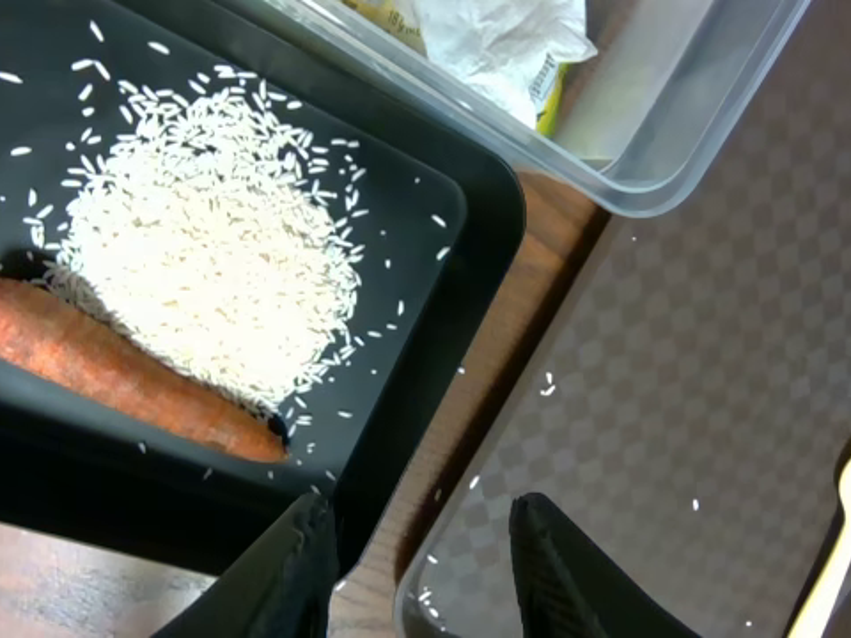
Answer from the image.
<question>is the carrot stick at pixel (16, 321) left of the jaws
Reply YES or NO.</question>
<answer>YES</answer>
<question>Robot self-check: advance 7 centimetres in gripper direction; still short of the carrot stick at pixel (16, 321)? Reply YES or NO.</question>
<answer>YES</answer>
